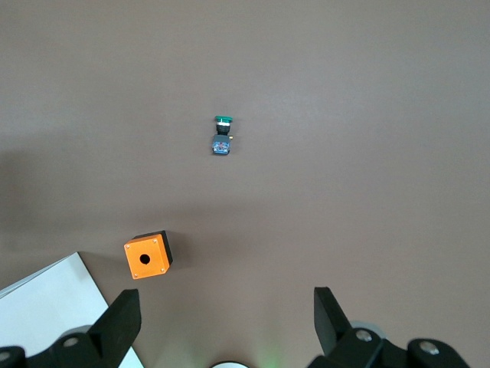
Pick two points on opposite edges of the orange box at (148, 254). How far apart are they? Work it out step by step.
Real size ≈ 8.5 cm
Edge pixels: (128, 259), (169, 250)
Size in the image = √((169 - 128)² + (259 - 250)²) = 42 px
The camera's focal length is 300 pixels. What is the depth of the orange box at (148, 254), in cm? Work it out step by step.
Depth = focal length · real size / size in the image = 300 · 8.5 / 42 = 60.7 cm
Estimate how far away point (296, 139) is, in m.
0.642
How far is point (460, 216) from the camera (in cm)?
66.0
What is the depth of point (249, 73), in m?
0.625
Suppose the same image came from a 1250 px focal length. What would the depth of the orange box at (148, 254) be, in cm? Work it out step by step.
Depth = focal length · real size / size in the image = 1250 · 8.5 / 42 = 253.0 cm
